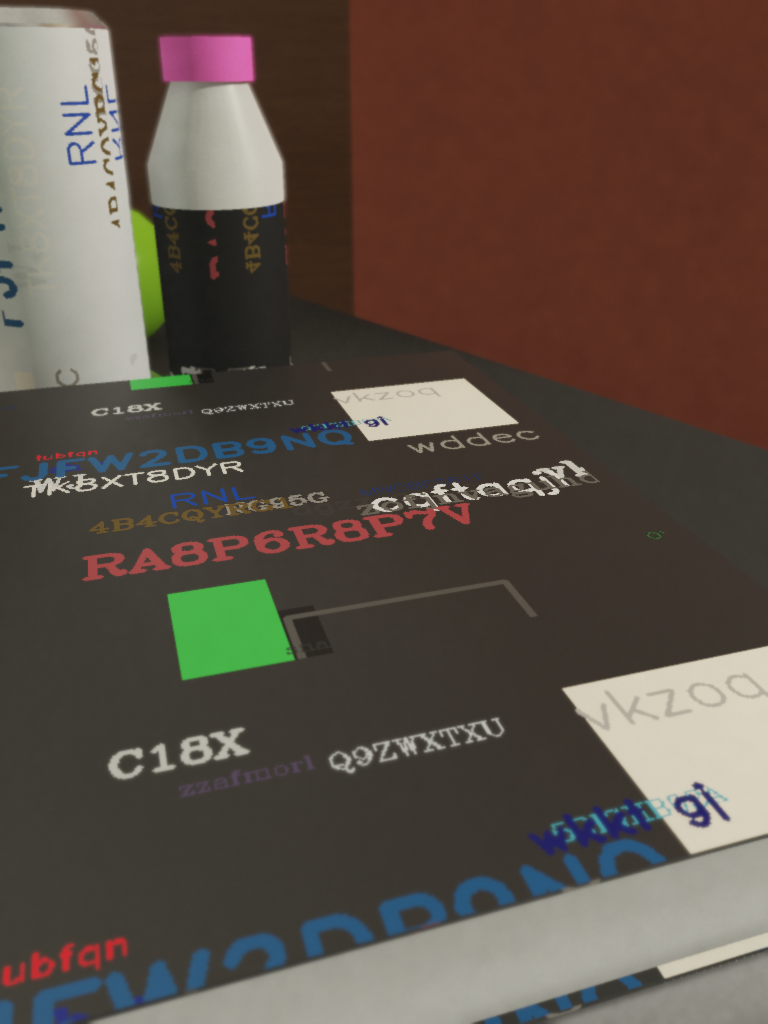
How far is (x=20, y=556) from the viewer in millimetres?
191

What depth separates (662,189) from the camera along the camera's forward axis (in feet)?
1.616

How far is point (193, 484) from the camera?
223 mm

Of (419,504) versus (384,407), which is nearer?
(419,504)

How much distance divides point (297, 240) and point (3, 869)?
10.728ft

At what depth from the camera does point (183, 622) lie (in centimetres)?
16.8

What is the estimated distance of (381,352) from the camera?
42.4cm

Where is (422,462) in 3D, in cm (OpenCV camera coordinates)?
(1.0, -1.3, 23.5)

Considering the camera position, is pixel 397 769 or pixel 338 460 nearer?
pixel 397 769

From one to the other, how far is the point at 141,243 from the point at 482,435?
22.1 cm

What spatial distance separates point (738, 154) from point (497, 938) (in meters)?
0.443

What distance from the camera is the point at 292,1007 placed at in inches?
4.38

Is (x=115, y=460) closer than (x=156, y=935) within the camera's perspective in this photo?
No

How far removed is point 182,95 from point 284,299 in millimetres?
75

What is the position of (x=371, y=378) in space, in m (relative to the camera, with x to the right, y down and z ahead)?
(-0.004, -0.044, 0.298)

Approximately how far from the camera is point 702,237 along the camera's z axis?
1.582 feet

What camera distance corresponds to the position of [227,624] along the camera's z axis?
0.549 ft

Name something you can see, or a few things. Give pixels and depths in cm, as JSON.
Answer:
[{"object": "can", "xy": [64, 208], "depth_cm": 27.7}]
